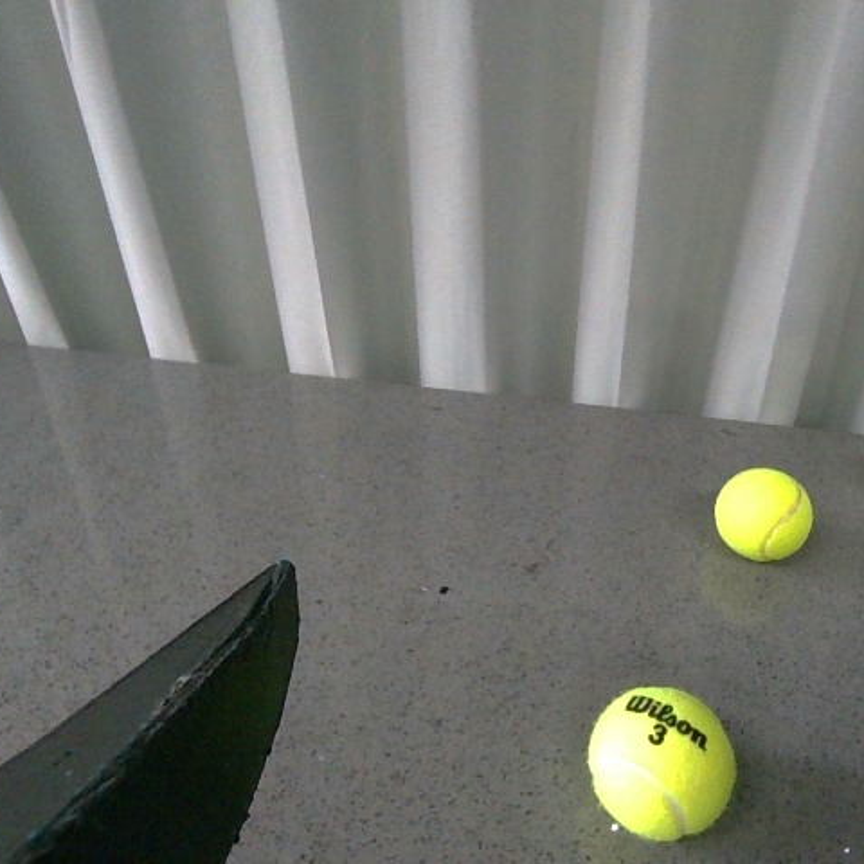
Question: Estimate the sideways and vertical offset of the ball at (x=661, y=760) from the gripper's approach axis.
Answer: 5.5 centimetres right, 21.5 centimetres down

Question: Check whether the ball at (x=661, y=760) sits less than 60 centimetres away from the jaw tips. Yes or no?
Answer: yes

